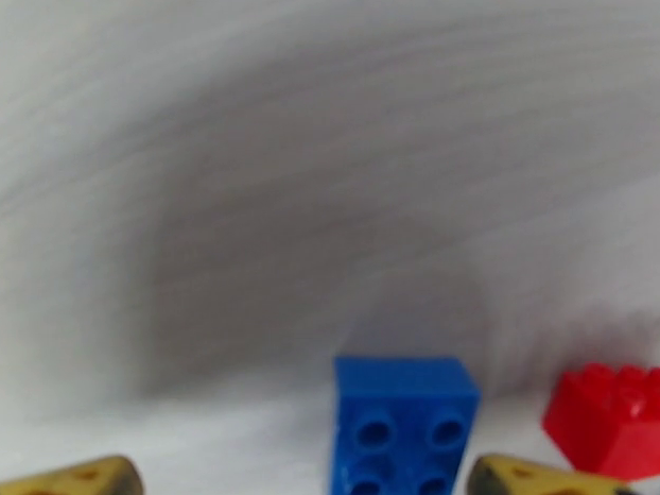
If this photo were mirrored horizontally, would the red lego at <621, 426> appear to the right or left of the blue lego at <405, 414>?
Left.

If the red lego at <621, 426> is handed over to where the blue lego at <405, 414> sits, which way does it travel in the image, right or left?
Left.

